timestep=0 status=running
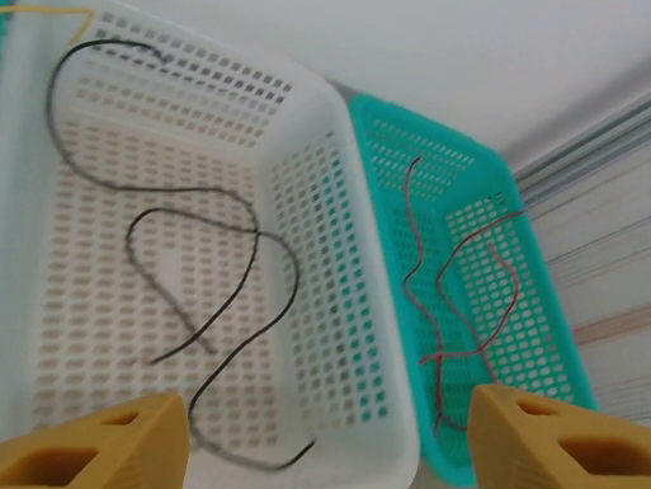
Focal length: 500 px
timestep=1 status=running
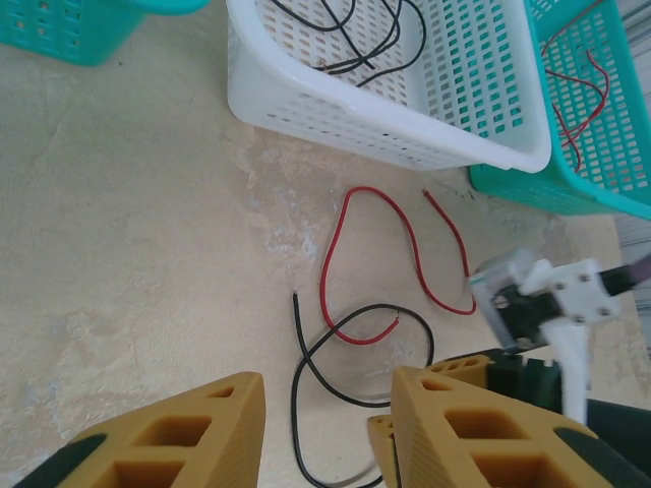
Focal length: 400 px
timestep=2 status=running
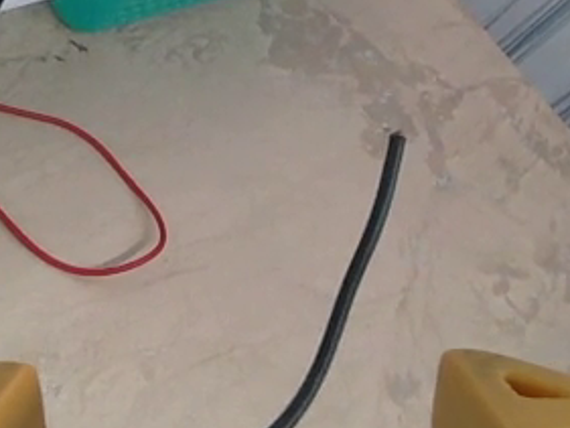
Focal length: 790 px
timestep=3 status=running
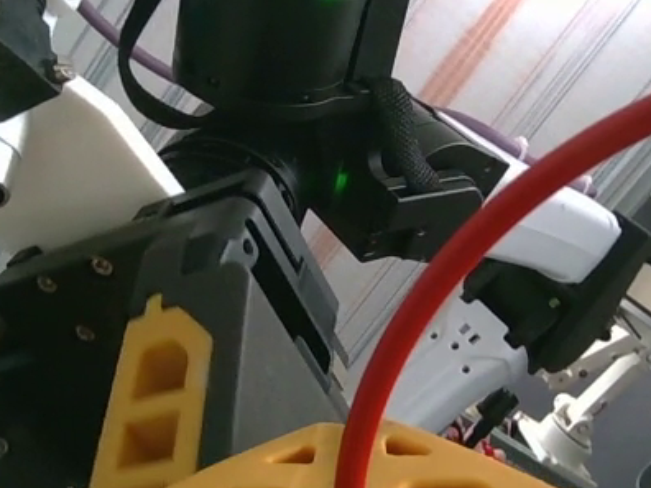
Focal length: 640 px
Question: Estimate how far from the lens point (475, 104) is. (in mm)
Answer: 705

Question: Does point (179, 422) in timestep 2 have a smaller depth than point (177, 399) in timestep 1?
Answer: no

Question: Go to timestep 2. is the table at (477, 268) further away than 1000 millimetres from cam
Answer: no

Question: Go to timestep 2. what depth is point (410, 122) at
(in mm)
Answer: 553

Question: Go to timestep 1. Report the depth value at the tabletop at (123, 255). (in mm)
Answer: 218

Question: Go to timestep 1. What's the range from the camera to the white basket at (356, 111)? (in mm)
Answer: 198

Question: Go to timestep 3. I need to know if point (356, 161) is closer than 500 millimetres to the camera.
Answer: yes

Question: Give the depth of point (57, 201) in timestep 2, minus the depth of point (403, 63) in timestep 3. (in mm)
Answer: -299

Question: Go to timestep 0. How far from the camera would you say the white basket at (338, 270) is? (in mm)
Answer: 403

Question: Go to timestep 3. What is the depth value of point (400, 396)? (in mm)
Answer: 455

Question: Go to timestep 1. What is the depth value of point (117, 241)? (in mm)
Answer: 219

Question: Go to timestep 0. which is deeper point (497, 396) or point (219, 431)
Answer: point (219, 431)

